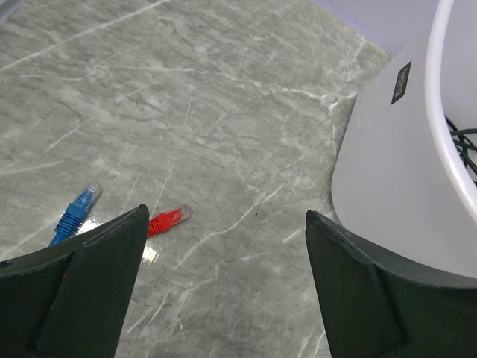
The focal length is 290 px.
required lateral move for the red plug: left
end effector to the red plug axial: 0.04 metres
